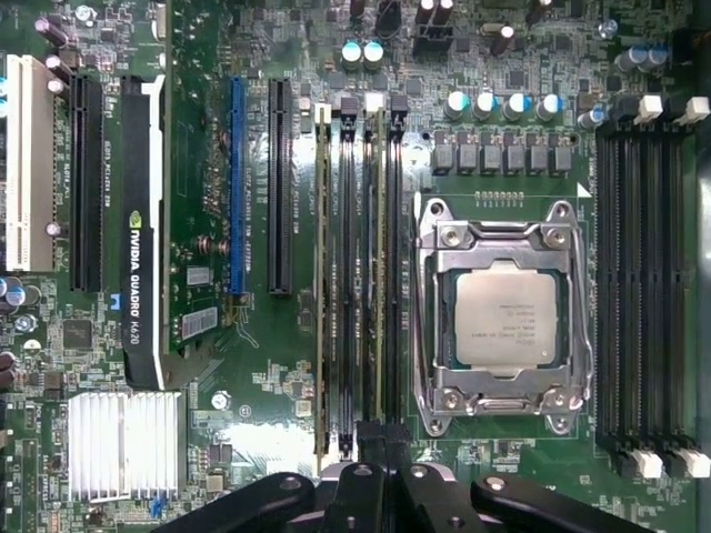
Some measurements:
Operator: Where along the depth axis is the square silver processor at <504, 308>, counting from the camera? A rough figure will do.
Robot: approximately 7 inches
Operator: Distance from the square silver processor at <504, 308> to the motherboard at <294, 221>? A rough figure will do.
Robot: approximately 4 inches
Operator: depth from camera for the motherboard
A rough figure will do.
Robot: approximately 7 inches
